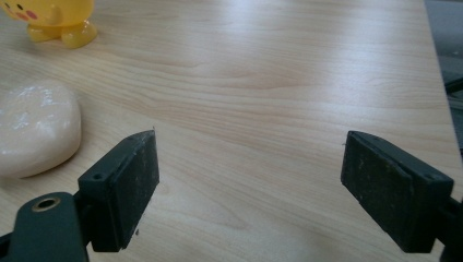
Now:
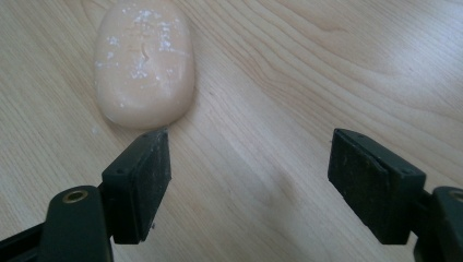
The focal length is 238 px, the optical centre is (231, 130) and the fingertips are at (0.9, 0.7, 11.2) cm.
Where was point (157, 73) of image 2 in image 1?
[38, 119]
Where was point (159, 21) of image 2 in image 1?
[43, 89]
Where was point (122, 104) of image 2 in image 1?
[5, 151]
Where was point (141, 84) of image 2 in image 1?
[22, 131]
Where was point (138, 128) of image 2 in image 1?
[23, 175]
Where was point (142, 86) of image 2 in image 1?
[23, 132]
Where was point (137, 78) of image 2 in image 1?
[18, 128]
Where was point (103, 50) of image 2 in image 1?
out of view
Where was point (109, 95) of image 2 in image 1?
out of view
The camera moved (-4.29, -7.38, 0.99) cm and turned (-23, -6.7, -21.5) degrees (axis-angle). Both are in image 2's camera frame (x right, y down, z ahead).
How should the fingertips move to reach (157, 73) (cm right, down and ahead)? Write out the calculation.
In image 1: (38, 119)
Lens distortion: small
Without the rotation = (38, 119) rotated by (23, 6.7, 21.5) degrees = (90, -51)
Parallax in y = -51 - 73 = -124 px
Pixels from centre = -51 - 130 = -181 px
Depth = (focal length * move down - pixels from centre * move ahead) / parallax = (238 * (-7.38) - (-181) * 0.99) / (-124) = (-1756.44 - (-179.19)) / (-124) = -1577.25 / (-124) = 12.7 cm
Right of the camera = (x - centre x) * depth / focal length = (157 - 231) * 12.7 / 238 = -3.9 cm
Down from the camera = (y - centre y) * depth / focal length = (73 - 130) * 12.7 / 238 = -3.0 cm
Offset = (right, down, depth) - fingertips = (-3.9, -3.0, 12.7) - (0.9, 0.7, 11.2) = (-4.8, -3.7, 1.5) cm
Between the fingers? no
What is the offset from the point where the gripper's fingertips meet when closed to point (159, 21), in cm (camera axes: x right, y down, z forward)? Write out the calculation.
In image 1: (43, 89)
Lens distortion: small
Without the rotation = (43, 89) rotated by (23, 6.7, 21.5) degrees = (98, -89)
Parallax in y = -89 - 21 = -110 px
Pixels from centre = -89 - 130 = -219 px
Depth = (focal length * move down - pixels from centre * move ahead) / parallax = (238 * (-7.38) - (-219) * 0.99) / (-110) = (-1756.44 - (-216.81)) / (-110) = -1539.63 / (-110) = 14.0 cm
Right of the camera = (x - centre x) * depth / focal length = (159 - 231) * 14.0 / 238 = -4.2 cm
Down from the camera = (y - centre y) * depth / focal length = (21 - 130) * 14.0 / 238 = -6.4 cm
Offset = (right, down, depth) - fingertips = (-4.2, -6.4, 14.0) - (0.9, 0.7, 11.2) = (-5.1, -7.1, 2.8) cm
Between the fingers? no
